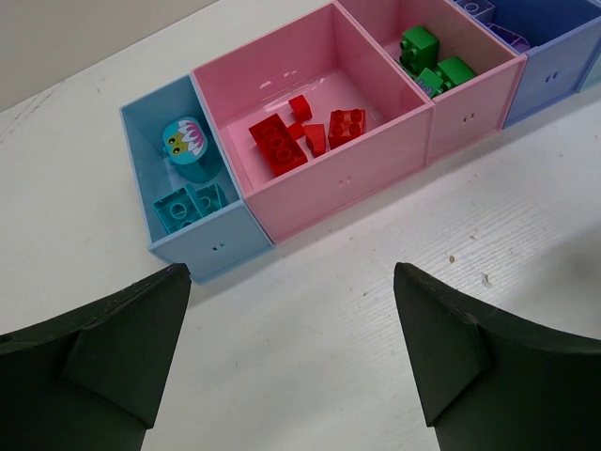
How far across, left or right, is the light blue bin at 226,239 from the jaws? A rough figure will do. left 5 centimetres
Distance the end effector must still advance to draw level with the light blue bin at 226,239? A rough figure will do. 9 centimetres
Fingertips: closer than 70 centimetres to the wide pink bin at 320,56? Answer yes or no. yes
